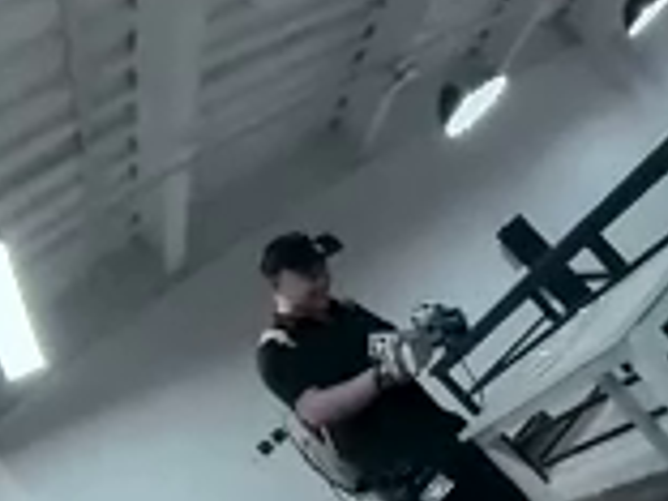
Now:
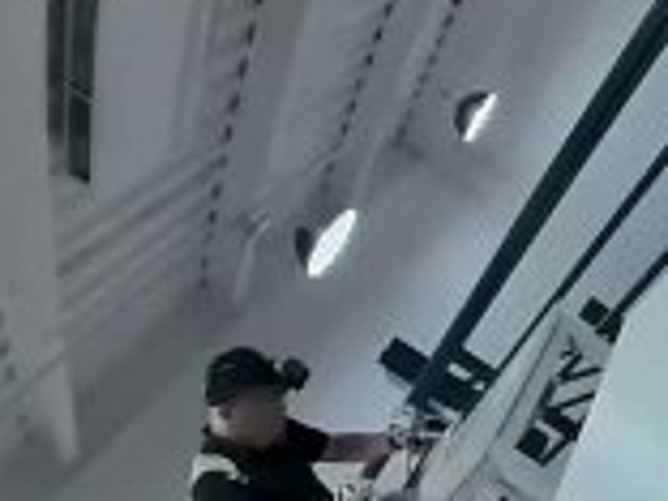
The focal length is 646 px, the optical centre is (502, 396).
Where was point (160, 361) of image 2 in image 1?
[281, 189]
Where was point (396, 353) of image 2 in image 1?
[516, 232]
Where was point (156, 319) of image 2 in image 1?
[284, 146]
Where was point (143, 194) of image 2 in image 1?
[299, 17]
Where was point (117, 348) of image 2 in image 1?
[240, 170]
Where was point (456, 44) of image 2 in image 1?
out of view
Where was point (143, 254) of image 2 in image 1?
[285, 80]
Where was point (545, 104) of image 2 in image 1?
out of view
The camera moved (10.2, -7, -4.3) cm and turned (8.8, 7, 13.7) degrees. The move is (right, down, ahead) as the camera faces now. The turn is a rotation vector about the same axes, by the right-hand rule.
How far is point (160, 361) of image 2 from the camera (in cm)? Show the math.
In image 1: (281, 189)
Lens distortion: too large to triangulate
Depth by eye ~ 409.2 cm
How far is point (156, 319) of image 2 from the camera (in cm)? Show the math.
In image 1: (284, 146)
Lens distortion: too large to triangulate
Depth by eye ~ 412.7 cm
